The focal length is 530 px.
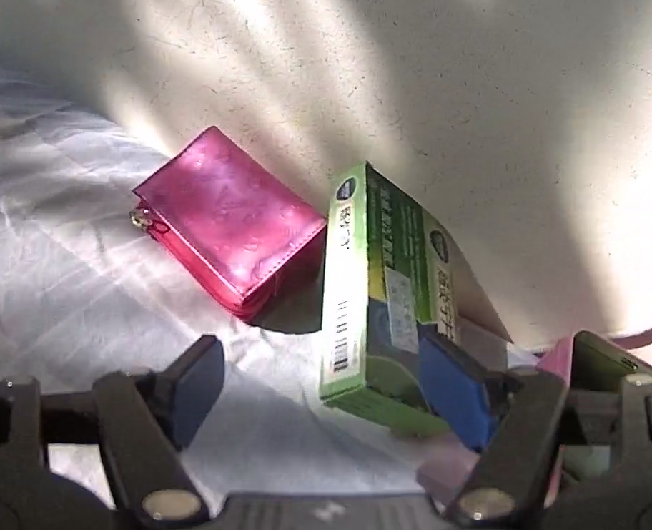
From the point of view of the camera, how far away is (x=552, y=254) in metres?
0.29

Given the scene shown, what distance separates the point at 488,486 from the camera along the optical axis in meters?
0.06

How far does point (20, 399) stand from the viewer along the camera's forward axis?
7.9cm

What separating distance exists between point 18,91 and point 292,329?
0.26 m

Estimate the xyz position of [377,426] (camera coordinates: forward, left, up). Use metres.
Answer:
(0.241, -0.024, -0.076)

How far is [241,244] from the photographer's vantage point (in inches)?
10.26

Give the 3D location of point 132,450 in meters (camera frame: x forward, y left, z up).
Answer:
(0.070, 0.028, -0.027)

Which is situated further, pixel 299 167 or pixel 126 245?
pixel 299 167

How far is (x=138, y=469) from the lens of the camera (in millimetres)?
66

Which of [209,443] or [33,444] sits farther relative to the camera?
[209,443]

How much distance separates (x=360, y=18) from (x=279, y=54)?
0.175 ft

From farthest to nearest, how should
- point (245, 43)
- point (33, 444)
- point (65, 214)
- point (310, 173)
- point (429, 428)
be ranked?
point (310, 173)
point (245, 43)
point (65, 214)
point (429, 428)
point (33, 444)

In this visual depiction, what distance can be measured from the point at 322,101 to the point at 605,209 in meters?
0.17

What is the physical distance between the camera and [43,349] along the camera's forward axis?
0.20m

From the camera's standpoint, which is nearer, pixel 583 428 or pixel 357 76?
pixel 583 428

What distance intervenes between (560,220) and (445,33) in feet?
0.40

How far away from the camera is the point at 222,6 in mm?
276

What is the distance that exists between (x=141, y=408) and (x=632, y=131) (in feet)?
0.85

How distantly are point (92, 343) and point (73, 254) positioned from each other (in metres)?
0.06

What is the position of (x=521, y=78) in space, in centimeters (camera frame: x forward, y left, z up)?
(24.3, -9.9, 9.3)

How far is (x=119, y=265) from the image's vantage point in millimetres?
253

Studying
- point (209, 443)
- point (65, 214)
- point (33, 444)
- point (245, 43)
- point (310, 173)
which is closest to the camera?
point (33, 444)

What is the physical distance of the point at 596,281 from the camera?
0.29 m
